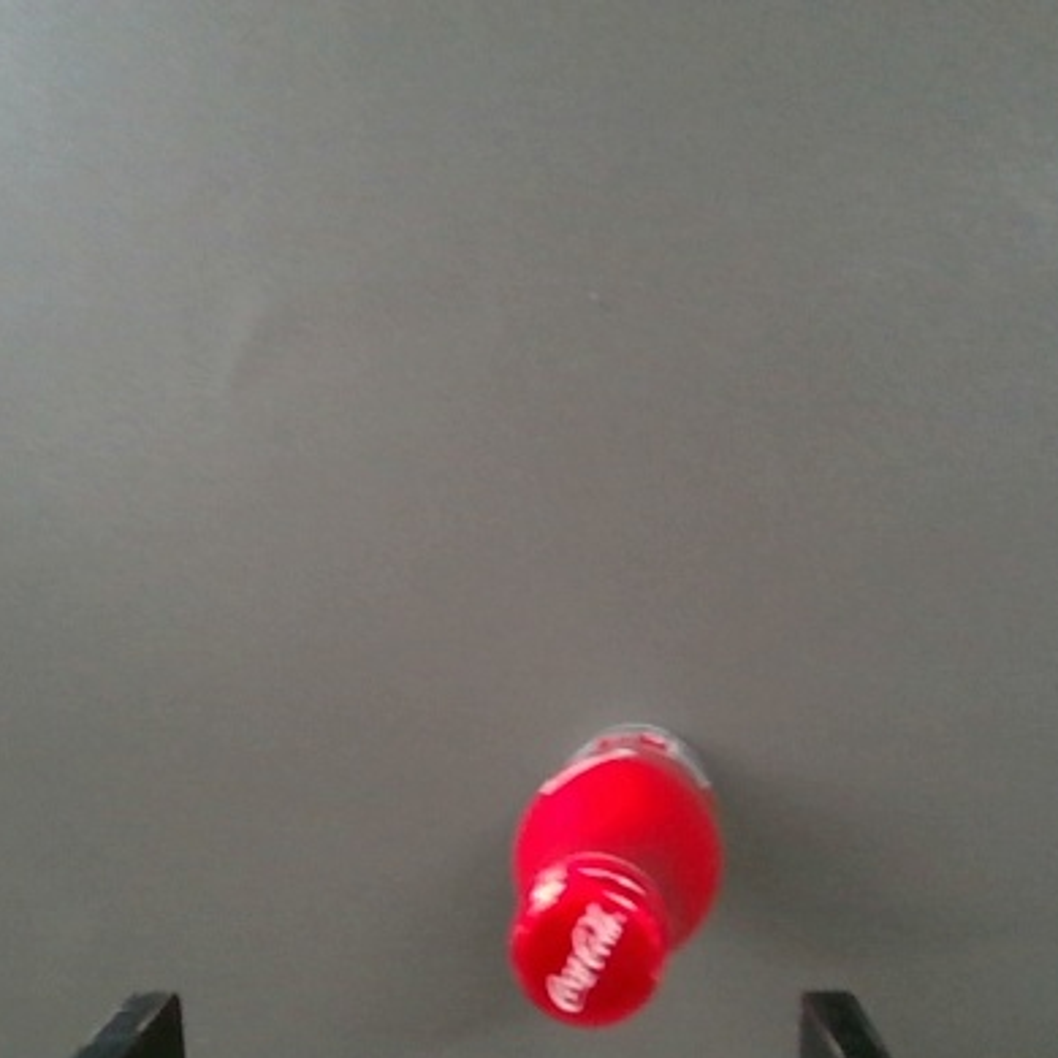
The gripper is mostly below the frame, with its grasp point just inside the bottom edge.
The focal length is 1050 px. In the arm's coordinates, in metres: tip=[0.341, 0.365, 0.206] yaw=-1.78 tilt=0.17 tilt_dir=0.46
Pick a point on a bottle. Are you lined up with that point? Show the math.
Bottle: at (611, 888)
Spot straight below the gripper: (509, 959)
Offset right in the image ~ 0.018 m
Offset up in the image ~ 0.012 m
Image right, in the arm's axes = (cos(yaw), sin(yaw)) = (cos(-1.78), sin(-1.78)) = (-0.208, -0.978)
Image up, in the arm's axes = (-sin(yaw), cos(yaw)) = (0.978, -0.208)
Move = offset right * image right + offset up * image up = 0.018 * (-0.208, -0.978) + 0.012 * (0.978, -0.208) = (0.008, -0.020) m
Goal = tip + move = (0.341, 0.365) + (0.008, -0.020) = (0.349, 0.345) m
Length of the move = sqrt(0.008**2 + (-0.020)**2) = 0.022 m
Lined up (within 0.02 m)? 0.022 >= 0.02, so no
